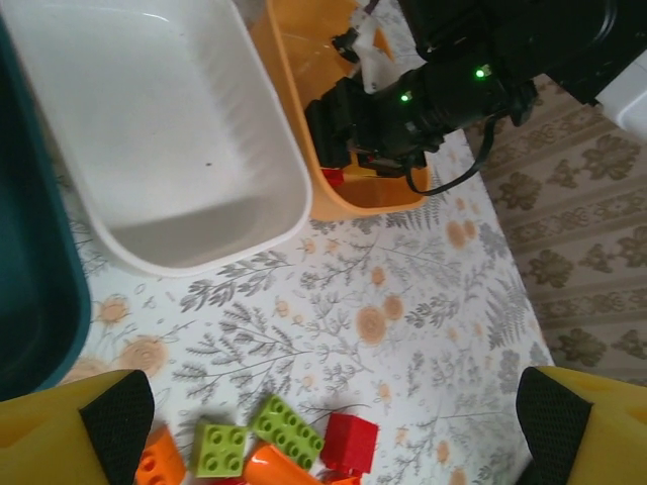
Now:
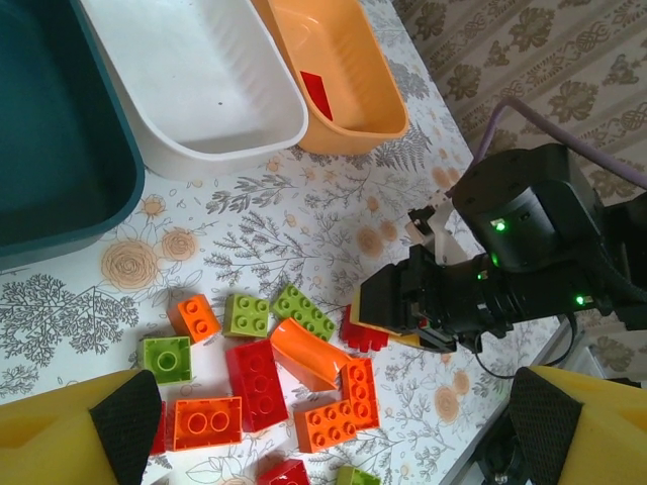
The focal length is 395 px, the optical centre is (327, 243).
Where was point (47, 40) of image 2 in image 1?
out of view
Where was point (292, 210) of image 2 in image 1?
[285, 295]
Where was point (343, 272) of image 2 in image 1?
[337, 367]
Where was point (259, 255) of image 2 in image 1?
[241, 358]
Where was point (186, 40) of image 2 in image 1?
[173, 83]
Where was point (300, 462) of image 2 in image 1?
out of view
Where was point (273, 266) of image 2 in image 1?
[257, 370]
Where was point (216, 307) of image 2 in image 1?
[183, 435]
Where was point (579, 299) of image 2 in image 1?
moved
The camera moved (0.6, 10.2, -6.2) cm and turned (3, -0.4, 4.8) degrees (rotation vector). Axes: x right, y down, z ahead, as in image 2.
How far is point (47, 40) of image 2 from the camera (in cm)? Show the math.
Match in image 1: out of view, so can't triangulate
Estimated depth ≈ 31.2 cm
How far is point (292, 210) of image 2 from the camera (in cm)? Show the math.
Match in image 1: (285, 295)
Lens distortion: small
Without the rotation = (285, 295) rotated by (-3, 0.4, -4.8) degrees = (293, 319)
Shift in y = 319 - 210 = 109 px
Pixels from centre = 319 - 243 = 76 px
Depth = (focal length · move down - pixels from centre · move ahead) / shift = (395 · 10.2 - 76 · (-6.2)) / 109 = (4029 - (-471.2)) / 109 = 4500.2 / 109 = 41.3 cm
